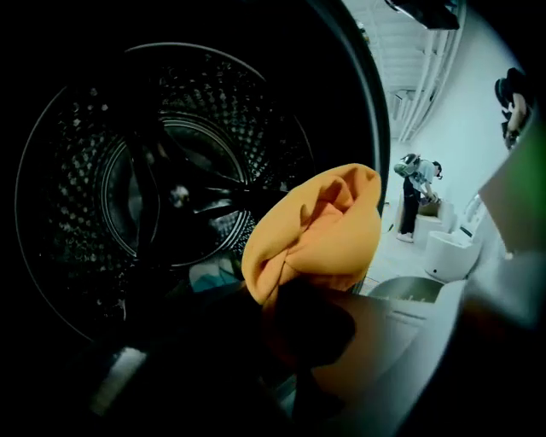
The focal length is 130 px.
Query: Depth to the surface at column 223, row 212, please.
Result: 48.8 cm.
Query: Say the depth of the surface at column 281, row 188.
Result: 35.9 cm.
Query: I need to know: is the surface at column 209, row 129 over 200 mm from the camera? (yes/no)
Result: Yes.
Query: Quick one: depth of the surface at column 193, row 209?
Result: 40.7 cm.
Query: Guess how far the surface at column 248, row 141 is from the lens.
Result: 36.9 cm.
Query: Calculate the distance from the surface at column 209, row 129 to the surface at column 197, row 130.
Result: 4.1 cm.
